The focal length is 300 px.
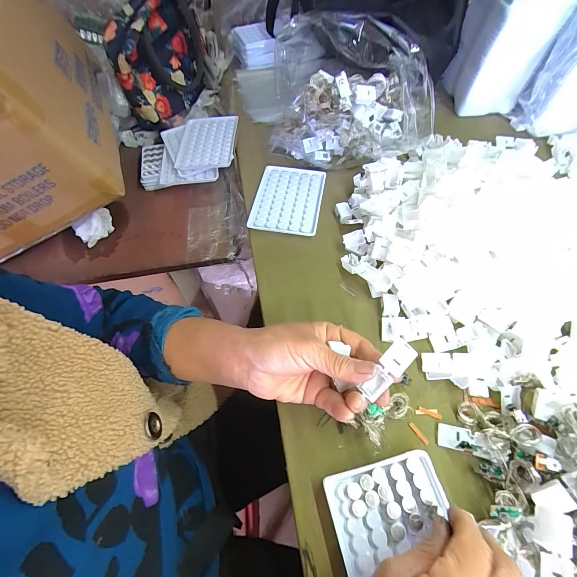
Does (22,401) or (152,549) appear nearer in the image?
(22,401)

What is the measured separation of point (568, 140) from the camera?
1.557 ft

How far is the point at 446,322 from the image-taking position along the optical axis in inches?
12.96

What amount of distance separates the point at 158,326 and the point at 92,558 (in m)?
0.175

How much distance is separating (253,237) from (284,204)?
6.9 centimetres

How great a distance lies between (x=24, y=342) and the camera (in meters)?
0.200

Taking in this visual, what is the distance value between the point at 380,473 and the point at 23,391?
0.898 ft

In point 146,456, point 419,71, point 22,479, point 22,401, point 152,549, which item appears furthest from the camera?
point 419,71

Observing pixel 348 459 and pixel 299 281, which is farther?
pixel 299 281

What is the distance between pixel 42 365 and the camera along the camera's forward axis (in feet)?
0.695

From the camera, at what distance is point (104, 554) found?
204 millimetres

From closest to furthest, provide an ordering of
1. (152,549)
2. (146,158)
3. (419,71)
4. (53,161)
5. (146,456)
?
(152,549) < (146,456) < (53,161) < (419,71) < (146,158)

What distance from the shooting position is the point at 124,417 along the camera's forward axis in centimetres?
25.1

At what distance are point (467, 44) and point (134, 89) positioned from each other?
564 millimetres

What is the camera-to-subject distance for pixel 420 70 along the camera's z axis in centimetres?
38.3

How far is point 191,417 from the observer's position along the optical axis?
0.408 metres

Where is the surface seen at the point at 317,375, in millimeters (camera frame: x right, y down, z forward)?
(26, 78, 270)

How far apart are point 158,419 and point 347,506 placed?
18.2 centimetres

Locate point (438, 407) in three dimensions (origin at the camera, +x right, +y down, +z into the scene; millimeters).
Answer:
(148, 117, 297)

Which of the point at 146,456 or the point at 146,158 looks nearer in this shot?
the point at 146,456

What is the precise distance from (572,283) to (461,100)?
1.273ft

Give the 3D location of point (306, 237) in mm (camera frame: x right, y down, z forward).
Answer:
(24, -69, 405)

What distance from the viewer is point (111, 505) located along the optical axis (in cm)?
22.3
